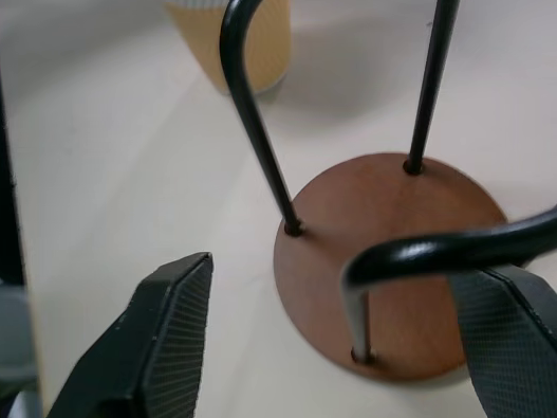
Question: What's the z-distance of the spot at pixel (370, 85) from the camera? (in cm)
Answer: Around 23.7 cm

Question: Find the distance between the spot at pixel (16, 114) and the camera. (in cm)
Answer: Around 27.5 cm

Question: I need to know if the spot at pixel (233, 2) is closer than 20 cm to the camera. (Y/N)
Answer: Y

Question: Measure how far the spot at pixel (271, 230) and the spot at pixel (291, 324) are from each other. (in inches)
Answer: Around 1.9 in

